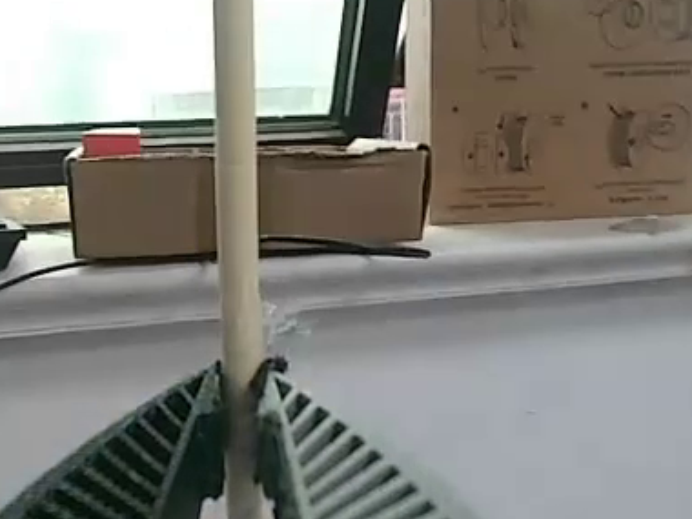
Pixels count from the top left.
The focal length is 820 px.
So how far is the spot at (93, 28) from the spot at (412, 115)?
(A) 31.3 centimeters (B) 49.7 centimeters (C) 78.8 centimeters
A

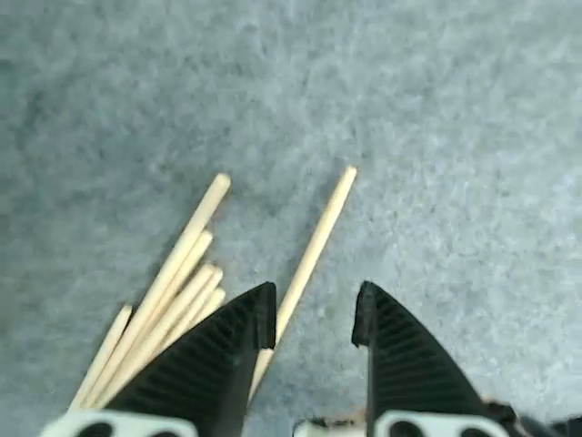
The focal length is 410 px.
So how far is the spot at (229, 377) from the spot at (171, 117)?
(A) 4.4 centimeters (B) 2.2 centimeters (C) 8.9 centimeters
C

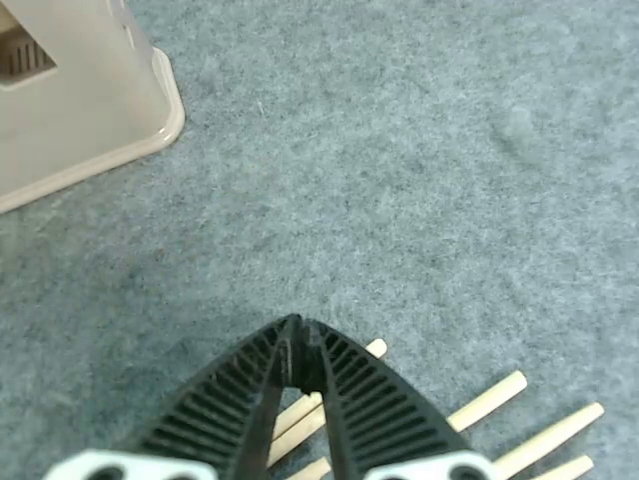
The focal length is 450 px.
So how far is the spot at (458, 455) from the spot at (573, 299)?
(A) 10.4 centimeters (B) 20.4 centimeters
A

